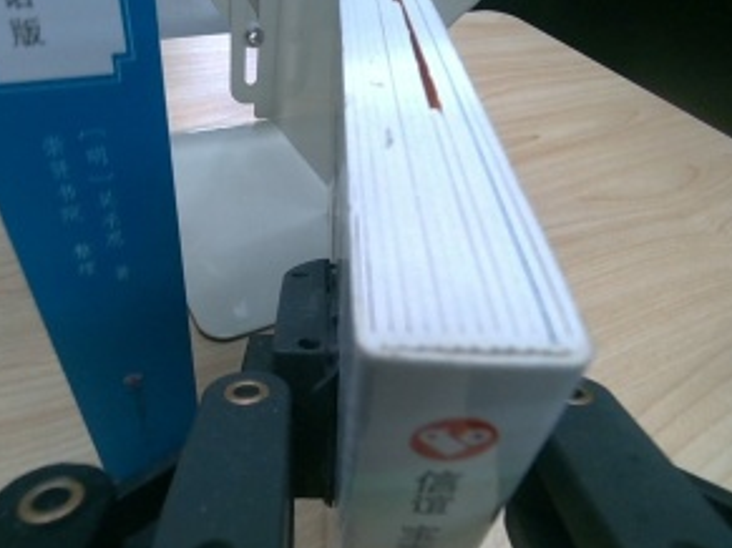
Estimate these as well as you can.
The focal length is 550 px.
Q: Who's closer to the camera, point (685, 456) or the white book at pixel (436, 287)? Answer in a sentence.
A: The white book at pixel (436, 287) sits closer.
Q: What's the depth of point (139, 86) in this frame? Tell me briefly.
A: Around 76 mm.
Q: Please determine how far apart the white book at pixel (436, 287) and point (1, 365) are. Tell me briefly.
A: Close to 173 mm.
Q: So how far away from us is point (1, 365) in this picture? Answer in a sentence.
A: It's roughly 168 mm from the lens.
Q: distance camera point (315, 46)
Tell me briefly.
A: Around 240 mm.
